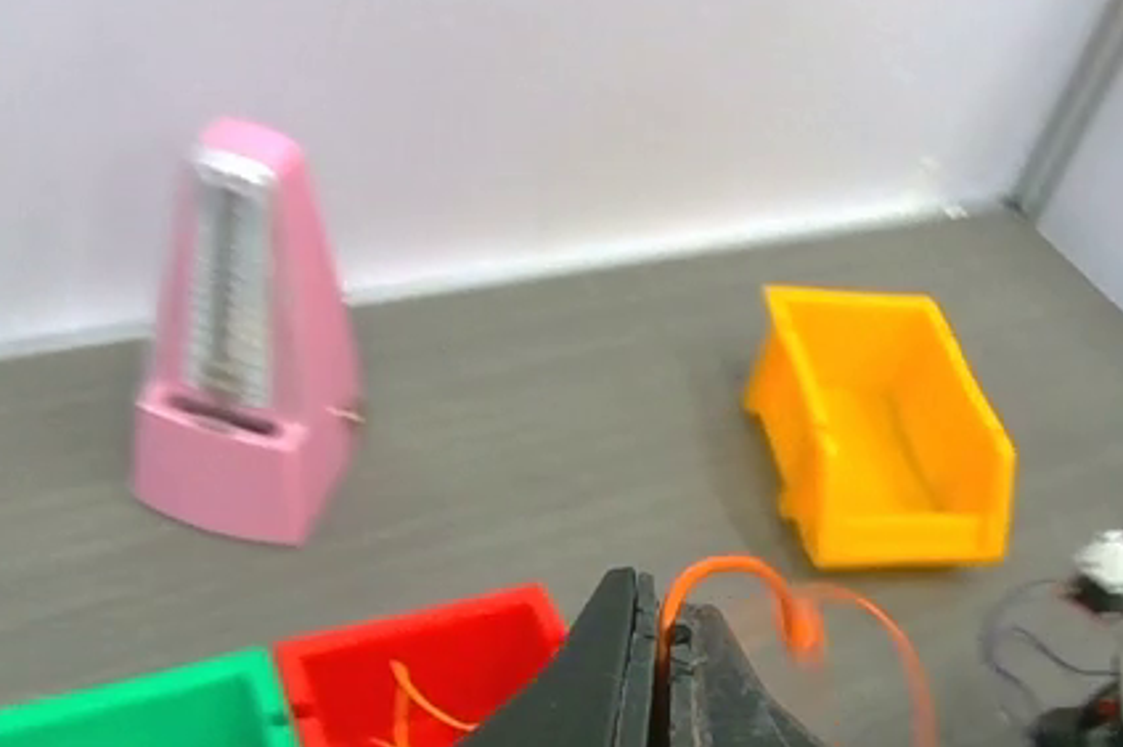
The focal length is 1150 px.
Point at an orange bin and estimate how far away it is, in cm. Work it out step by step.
Location: (893, 446)
Opposite edges: (764, 427), (1002, 427)
Size in pixels = 1002 − 764 = 238 px
True size ≈ 14.2 cm
Distance = focal length × true size / size in pixels = 1150 × 14.2 / 238 = 68.6 cm
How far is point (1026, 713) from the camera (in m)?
0.635
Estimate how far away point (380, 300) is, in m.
0.742
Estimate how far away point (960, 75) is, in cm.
90.6
